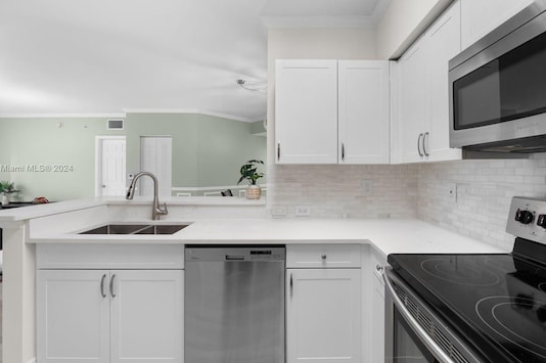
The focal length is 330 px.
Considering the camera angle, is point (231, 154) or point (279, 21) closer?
point (279, 21)

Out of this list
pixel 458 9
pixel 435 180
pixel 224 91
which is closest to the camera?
pixel 458 9

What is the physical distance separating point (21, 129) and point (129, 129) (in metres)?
2.79

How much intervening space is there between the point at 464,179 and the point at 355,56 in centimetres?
132

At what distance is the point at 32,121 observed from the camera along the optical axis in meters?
7.50

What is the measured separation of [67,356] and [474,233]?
95.9 inches

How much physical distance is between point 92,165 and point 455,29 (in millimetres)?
7828

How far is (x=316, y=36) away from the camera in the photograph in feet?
8.81

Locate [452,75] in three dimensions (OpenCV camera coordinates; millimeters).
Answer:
(710, -422, 1308)

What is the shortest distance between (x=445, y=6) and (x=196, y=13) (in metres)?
1.84

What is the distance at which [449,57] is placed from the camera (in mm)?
1506

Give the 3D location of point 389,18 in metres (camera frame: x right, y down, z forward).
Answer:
(0.81, -1.15, 2.30)

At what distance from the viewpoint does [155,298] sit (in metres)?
1.97

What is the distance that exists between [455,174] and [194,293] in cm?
172

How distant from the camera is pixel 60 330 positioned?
1.97 meters

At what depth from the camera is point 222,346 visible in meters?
1.95

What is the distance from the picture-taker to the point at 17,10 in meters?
2.57

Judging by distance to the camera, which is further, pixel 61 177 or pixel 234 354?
pixel 61 177

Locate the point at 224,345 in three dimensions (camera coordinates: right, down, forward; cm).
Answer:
(-28, 94, 195)

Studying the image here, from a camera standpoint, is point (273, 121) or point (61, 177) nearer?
point (273, 121)

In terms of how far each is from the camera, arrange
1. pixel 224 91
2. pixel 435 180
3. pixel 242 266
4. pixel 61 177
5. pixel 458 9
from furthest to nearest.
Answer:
pixel 61 177 > pixel 224 91 > pixel 435 180 > pixel 242 266 > pixel 458 9

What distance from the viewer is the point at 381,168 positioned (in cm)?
266

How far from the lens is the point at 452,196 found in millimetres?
2100
